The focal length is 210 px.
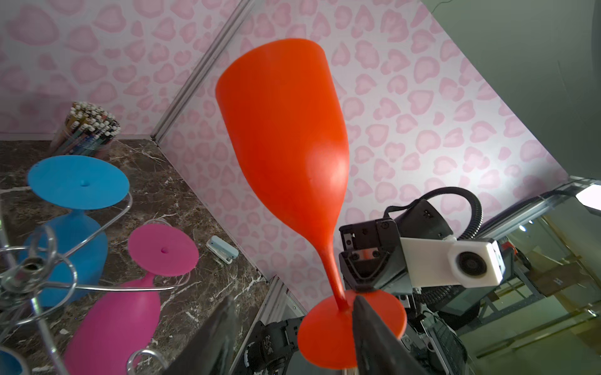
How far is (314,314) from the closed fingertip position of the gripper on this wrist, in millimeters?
81

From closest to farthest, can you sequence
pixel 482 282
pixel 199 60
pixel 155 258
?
pixel 482 282 → pixel 155 258 → pixel 199 60

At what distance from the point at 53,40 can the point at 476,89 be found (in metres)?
1.045

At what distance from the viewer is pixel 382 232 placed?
0.765 ft

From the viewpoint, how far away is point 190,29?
2.058 ft

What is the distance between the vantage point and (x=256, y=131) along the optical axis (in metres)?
0.118

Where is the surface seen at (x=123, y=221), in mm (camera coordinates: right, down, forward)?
(-439, 83, 547)

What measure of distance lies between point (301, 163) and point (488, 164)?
2.606 feet

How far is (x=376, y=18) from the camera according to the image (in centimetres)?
63.8

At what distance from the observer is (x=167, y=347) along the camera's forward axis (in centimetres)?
45.5

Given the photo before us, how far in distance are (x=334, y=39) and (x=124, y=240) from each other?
80.4 centimetres

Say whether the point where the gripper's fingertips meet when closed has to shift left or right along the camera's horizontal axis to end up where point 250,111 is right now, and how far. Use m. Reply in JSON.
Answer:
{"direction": "left", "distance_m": 0.023}

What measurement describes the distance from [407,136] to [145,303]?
2.475 ft

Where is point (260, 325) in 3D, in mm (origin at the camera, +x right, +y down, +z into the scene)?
(-97, 401, 651)

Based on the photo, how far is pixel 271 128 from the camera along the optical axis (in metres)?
0.116

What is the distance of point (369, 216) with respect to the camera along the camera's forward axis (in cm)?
75.7

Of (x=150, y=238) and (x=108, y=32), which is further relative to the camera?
(x=108, y=32)

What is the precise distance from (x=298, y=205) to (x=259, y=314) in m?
0.685

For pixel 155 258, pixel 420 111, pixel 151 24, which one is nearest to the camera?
pixel 155 258

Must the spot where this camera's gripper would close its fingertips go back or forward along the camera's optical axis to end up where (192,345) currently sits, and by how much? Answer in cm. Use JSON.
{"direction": "back", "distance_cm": 2.7}

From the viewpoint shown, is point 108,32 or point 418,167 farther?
point 418,167

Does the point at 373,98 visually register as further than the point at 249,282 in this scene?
No

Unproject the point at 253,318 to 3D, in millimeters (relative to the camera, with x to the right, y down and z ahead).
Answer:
(-124, 388, 665)

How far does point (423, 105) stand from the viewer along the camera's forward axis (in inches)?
25.91

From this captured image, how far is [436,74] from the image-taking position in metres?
0.634

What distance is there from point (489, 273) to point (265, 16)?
83.2cm

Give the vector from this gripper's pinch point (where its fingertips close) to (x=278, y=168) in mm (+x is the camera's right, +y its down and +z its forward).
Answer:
(-7, -61, 26)
